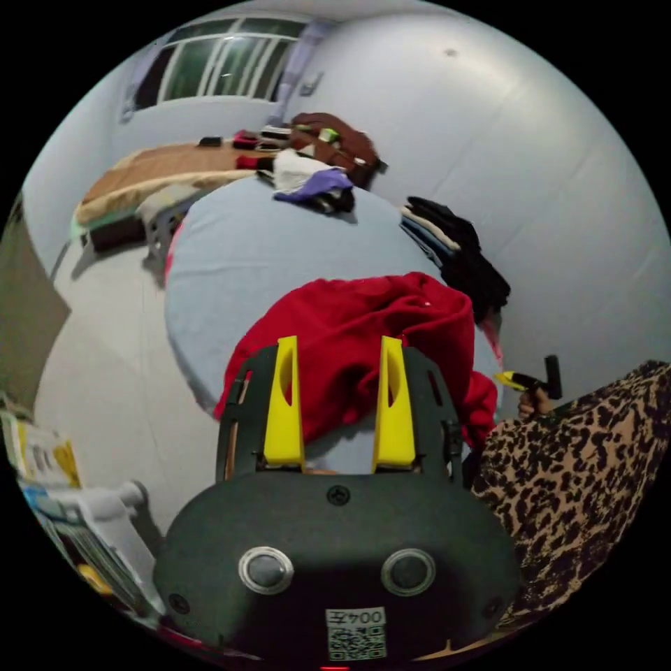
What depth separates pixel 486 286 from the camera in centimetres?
71.6

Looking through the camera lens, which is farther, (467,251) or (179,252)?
(467,251)

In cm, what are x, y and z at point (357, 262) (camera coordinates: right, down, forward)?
(5.6, -25.1, 57.5)

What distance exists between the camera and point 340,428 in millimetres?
326

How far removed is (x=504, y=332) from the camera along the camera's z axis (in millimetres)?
1015

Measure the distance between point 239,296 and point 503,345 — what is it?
4.788 feet

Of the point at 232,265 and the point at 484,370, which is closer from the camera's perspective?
the point at 232,265

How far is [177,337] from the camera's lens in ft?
0.91

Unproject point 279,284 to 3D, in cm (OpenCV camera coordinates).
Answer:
(-13.5, -13.4, 41.9)

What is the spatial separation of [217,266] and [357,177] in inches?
65.17

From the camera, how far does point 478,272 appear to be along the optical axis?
712 mm

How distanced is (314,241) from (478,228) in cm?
110.5

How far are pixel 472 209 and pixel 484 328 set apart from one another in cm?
78.1

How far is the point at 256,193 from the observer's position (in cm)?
56.3

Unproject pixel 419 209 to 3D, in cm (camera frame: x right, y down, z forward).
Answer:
(40.6, -67.9, 81.1)

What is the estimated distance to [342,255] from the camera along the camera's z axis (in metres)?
0.56

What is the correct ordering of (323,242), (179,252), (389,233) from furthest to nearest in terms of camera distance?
(389,233) > (323,242) > (179,252)

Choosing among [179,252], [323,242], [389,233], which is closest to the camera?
[179,252]

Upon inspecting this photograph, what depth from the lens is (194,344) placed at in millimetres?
288

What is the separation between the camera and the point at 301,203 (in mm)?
631

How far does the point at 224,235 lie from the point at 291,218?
0.24 meters

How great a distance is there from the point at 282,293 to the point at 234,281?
0.355 feet
